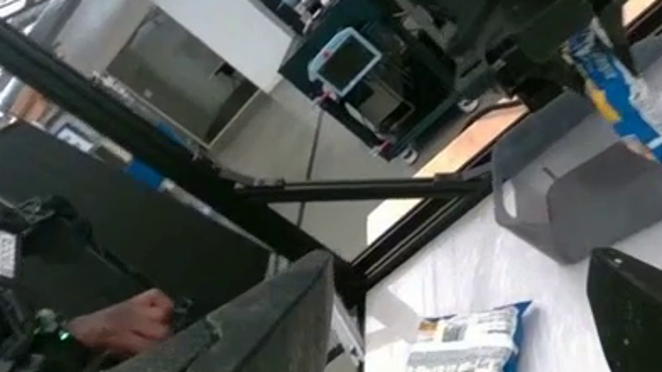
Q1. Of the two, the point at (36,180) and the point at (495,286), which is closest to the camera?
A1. The point at (495,286)

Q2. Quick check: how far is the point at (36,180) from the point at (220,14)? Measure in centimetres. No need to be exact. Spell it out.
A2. Two hundred forty-seven centimetres

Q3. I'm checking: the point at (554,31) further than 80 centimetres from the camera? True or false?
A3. False

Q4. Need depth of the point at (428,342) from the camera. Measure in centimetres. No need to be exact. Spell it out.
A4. Fifty-two centimetres

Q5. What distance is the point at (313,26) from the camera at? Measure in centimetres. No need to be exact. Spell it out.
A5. Two hundred sixty centimetres

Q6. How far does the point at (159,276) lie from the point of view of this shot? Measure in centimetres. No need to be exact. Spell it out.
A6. Two hundred ninety-five centimetres

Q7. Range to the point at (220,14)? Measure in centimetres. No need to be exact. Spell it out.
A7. Four hundred eighty-three centimetres

